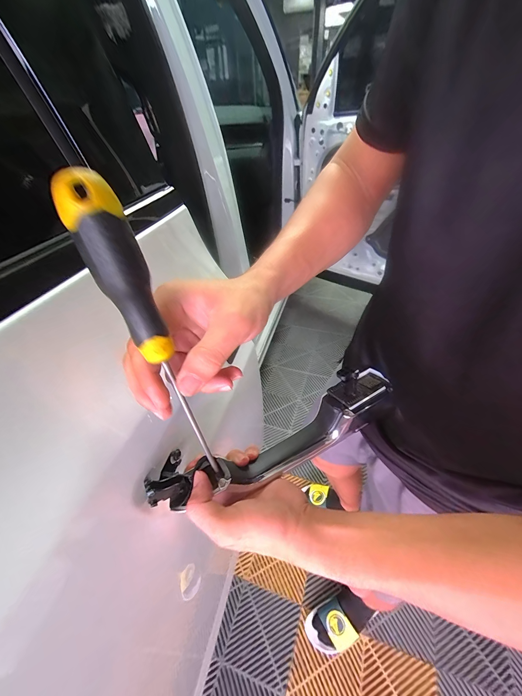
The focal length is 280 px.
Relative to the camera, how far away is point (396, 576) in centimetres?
20.3

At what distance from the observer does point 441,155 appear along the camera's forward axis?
0.192 metres

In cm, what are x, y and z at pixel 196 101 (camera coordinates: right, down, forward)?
(-16.2, -62.1, 70.4)

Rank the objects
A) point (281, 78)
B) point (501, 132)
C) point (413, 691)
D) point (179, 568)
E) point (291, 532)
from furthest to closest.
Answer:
point (281, 78) → point (413, 691) → point (179, 568) → point (291, 532) → point (501, 132)

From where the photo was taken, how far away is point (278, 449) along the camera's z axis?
1.064 ft

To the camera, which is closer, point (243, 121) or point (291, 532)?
point (291, 532)

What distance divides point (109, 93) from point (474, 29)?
960 millimetres

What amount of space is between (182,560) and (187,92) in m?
1.050

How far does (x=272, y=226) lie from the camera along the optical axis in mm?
1724

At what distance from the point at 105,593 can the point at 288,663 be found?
691 millimetres

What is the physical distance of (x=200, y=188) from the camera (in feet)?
3.596

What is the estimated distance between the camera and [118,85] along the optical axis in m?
0.765

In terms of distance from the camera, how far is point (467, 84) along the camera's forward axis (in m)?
0.169

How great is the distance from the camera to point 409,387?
0.930 ft

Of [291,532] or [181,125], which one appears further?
[181,125]

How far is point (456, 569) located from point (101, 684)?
58.5 cm

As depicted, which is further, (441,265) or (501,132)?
(441,265)

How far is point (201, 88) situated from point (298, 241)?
2.285ft

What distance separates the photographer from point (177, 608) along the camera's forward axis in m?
0.530

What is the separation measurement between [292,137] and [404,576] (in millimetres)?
1860

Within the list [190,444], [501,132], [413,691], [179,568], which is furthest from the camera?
[413,691]

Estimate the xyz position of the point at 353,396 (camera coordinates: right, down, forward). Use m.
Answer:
(0.112, 0.059, 0.336)

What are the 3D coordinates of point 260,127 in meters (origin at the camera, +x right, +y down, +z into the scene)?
(-0.005, -1.142, 1.441)
